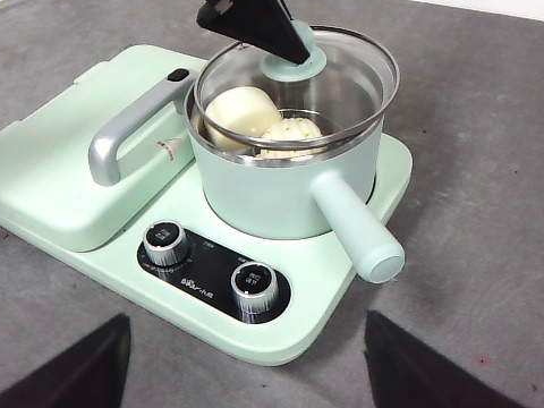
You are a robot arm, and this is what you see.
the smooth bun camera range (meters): 0.415
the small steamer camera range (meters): 0.368
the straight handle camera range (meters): 0.325
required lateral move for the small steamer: right
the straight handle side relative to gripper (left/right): right
